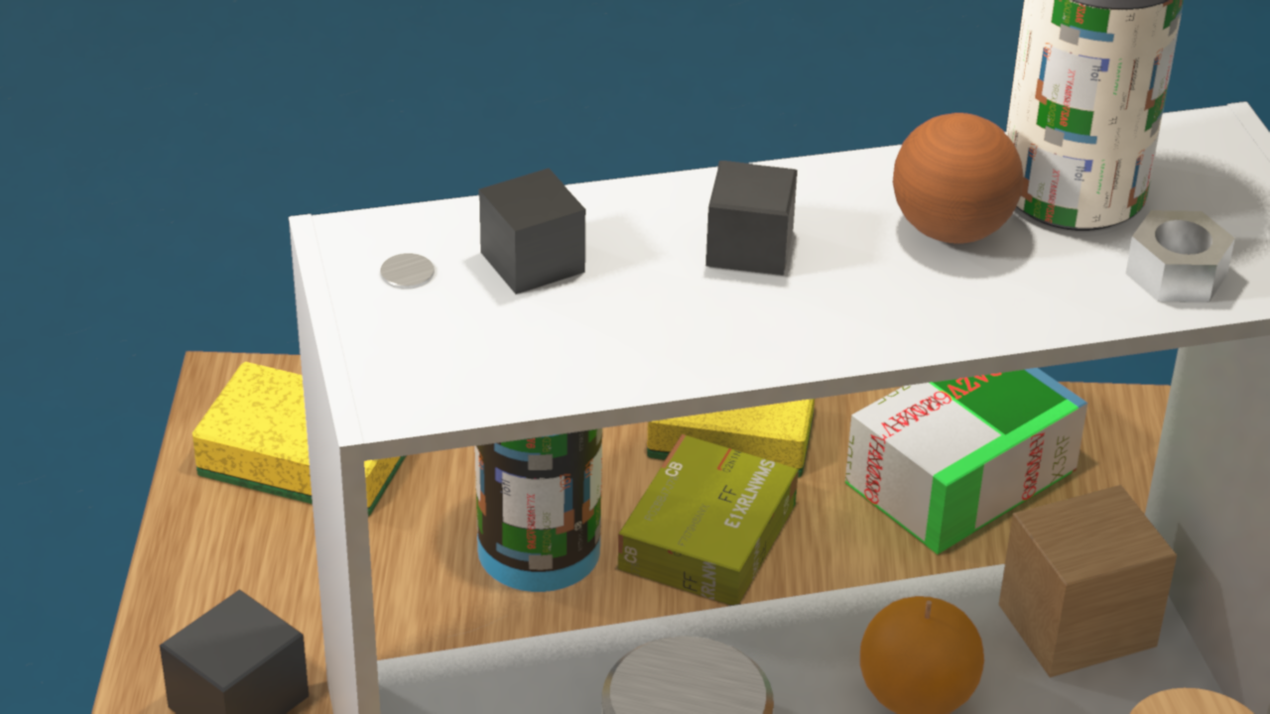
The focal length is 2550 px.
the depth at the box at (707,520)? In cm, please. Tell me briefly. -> Roughly 138 cm.
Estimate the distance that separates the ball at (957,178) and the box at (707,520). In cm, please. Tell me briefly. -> Looks like 35 cm.
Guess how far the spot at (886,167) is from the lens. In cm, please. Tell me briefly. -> The camera is 117 cm from the spot at (886,167).
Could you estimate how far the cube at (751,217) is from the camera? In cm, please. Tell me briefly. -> Roughly 108 cm.
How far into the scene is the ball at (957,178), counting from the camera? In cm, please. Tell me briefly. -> Somewhere near 108 cm.
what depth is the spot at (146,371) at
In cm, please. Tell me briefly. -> Close to 250 cm.
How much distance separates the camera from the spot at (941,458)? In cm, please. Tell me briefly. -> The camera is 138 cm from the spot at (941,458).
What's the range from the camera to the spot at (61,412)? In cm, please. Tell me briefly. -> Depth: 245 cm.
